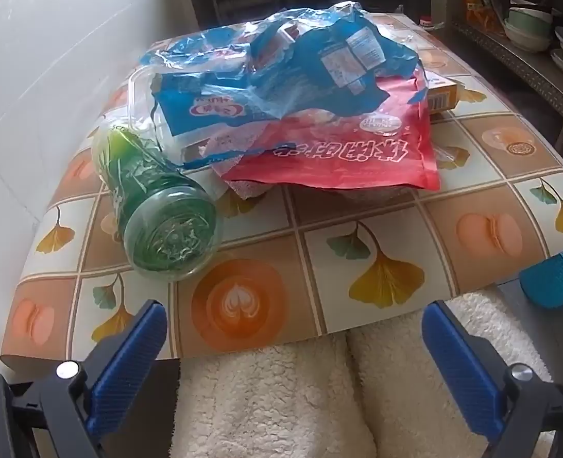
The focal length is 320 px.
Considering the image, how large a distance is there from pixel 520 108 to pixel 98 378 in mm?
1395

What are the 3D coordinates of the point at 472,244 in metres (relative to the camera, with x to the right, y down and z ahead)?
(0.141, 0.012, 0.203)

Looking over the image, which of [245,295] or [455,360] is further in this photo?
[245,295]

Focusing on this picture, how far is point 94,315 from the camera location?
212 millimetres

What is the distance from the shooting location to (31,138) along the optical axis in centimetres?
31.0

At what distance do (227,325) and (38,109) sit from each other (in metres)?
0.394

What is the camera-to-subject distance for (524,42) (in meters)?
0.604

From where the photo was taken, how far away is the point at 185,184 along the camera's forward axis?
19.2 centimetres

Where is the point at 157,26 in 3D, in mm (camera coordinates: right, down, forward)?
(-381, -607, 765)

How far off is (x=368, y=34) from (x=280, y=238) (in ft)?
0.594

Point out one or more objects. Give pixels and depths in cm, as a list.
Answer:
- patterned table (392, 233): 21.9 cm
- crumpled blue wrapper (290, 71): 22.1 cm
- green plastic bottle (156, 206): 17.8 cm
- yellow carton (440, 92): 26.6 cm
- red bag (342, 156): 20.8 cm

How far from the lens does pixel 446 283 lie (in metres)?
0.196

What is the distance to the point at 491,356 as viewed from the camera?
6.7 cm

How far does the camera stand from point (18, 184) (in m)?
0.287

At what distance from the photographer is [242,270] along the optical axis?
0.723 feet

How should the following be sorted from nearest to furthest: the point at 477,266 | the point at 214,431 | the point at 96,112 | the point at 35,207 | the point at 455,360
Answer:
the point at 455,360 < the point at 214,431 < the point at 477,266 < the point at 35,207 < the point at 96,112

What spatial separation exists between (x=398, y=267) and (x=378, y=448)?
0.508ft

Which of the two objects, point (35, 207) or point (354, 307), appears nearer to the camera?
point (354, 307)
